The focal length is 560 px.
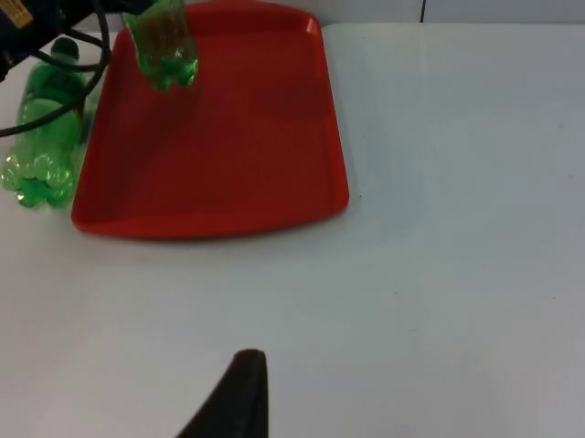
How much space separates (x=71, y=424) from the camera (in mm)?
396

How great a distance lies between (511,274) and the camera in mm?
463

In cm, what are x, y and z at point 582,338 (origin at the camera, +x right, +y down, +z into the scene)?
(21.9, 7.8, 42.3)

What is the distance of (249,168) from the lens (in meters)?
0.554

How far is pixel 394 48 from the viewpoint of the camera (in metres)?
0.686

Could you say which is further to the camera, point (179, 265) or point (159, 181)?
point (159, 181)

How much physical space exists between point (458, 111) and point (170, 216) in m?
0.325

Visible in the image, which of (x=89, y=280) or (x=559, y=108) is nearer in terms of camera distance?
(x=89, y=280)

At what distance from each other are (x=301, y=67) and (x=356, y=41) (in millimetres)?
90

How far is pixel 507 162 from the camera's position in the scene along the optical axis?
54.8 centimetres

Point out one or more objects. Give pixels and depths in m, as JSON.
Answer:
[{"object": "tray floor", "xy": [220, 137], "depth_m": 0.586}]

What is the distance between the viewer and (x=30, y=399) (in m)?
0.410

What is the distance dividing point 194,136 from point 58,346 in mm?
256

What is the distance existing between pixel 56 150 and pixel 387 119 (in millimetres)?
334

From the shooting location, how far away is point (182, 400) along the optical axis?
1.327 ft

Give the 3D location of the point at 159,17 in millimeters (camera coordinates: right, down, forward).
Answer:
(-123, -203, 522)

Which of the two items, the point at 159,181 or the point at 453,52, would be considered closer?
the point at 159,181

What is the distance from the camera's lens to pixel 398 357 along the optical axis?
0.419 meters
